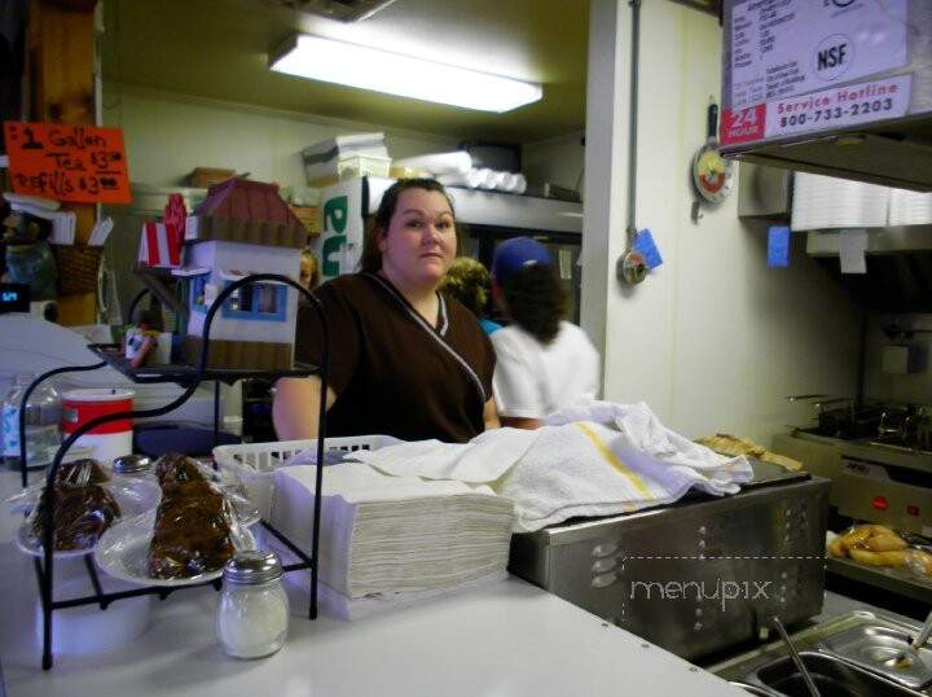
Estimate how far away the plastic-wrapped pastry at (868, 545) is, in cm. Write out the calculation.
Opposite edges: (827, 541), (909, 548)
Actual size: about 21.3 cm
Apparent size = sqrt((909 - 827)^2 + (548 - 541)^2) = 82 px
Focal length: about 720 px
Distance from the camera = focal length * actual size / apparent size = 720 * 21.3 / 82 = 187.0 cm
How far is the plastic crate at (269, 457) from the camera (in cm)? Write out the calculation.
Opposite edges: (212, 454), (398, 442)
Actual size: about 29.7 cm
Apparent size = sqrt((398 - 212)^2 + (454 - 442)^2) = 186 px
Distance from the camera = focal length * actual size / apparent size = 720 * 29.7 / 186 = 115.0 cm
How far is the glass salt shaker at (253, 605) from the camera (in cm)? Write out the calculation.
Opposite edges: (253, 550), (252, 660)
Actual size: about 10.8 cm
Apparent size = sqrt((253 - 252)^2 + (660 - 550)^2) = 110 px
Distance from the camera = focal length * actual size / apparent size = 720 * 10.8 / 110 = 70.7 cm
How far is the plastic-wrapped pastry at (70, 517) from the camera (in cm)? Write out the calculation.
Opposite edges: (30, 517), (119, 517)
Actual size: about 10.0 cm
Apparent size = 119 - 30 = 89 px
Distance from the camera = focal length * actual size / apparent size = 720 * 10.0 / 89 = 80.9 cm
